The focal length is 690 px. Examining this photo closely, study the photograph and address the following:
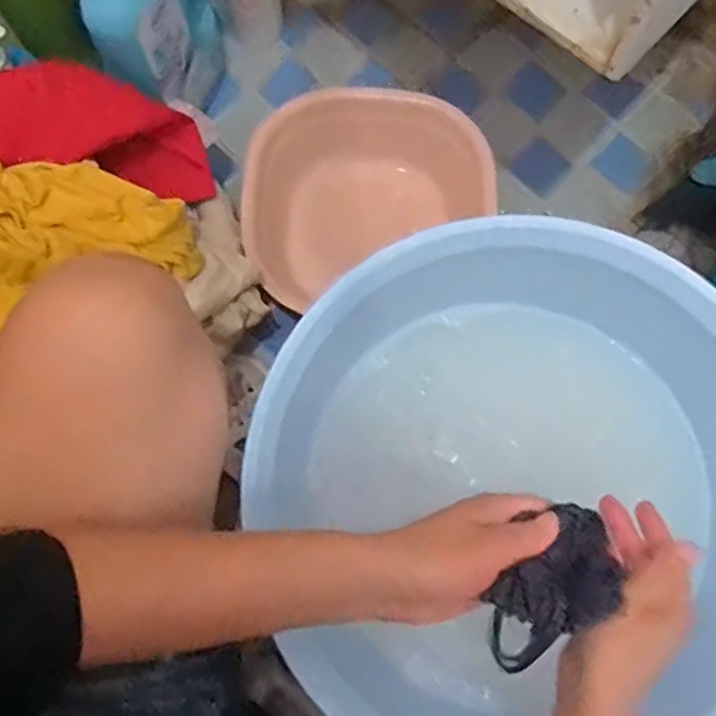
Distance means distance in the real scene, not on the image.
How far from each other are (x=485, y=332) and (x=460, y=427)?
88mm

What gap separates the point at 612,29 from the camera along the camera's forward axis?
0.545m

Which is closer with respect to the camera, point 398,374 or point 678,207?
point 398,374

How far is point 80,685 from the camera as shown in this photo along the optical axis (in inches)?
15.81

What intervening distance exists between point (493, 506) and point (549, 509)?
0.034 metres

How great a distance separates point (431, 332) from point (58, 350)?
12.89 inches

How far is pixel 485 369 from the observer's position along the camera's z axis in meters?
0.602

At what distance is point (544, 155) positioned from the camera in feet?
2.975

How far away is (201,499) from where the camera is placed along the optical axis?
0.433 metres

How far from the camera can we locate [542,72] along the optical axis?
911mm

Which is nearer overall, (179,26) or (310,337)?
(310,337)

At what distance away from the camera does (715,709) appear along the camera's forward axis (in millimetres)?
461

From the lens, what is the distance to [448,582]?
370mm

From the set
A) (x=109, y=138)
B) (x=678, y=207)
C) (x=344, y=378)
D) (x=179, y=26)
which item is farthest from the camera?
(x=678, y=207)

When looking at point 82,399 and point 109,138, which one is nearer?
point 82,399

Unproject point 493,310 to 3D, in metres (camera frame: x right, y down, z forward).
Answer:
(0.121, -0.042, 0.616)

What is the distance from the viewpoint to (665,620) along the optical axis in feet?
1.313

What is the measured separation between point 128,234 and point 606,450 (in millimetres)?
446

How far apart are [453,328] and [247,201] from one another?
0.954 feet

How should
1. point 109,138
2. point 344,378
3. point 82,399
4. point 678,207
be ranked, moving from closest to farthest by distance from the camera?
1. point 82,399
2. point 344,378
3. point 109,138
4. point 678,207

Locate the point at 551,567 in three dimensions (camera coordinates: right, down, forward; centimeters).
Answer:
(11.0, 11.9, 39.7)

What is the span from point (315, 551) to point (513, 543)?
106 mm

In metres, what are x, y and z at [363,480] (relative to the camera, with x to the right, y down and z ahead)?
(0.004, 0.099, 0.562)
